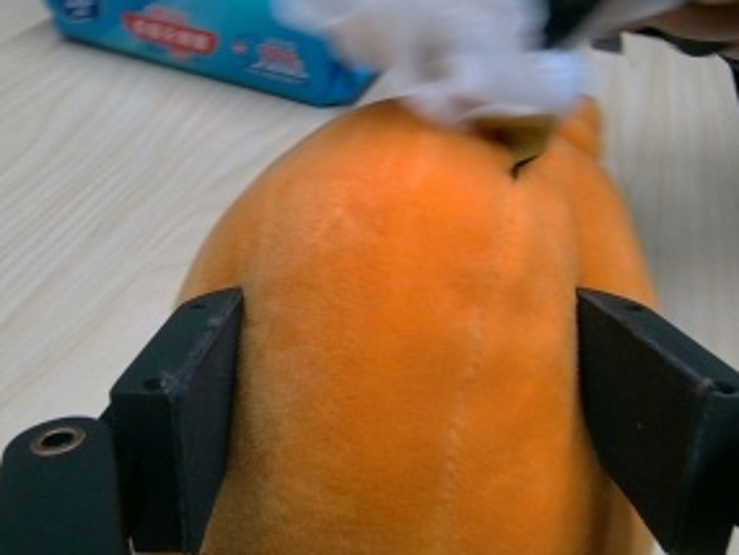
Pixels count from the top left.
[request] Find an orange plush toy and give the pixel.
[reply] [405, 356]
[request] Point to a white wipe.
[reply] [457, 45]
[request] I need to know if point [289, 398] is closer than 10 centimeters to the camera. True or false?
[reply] True.
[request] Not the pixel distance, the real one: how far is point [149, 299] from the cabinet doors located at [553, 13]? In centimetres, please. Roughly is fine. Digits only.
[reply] Not visible.
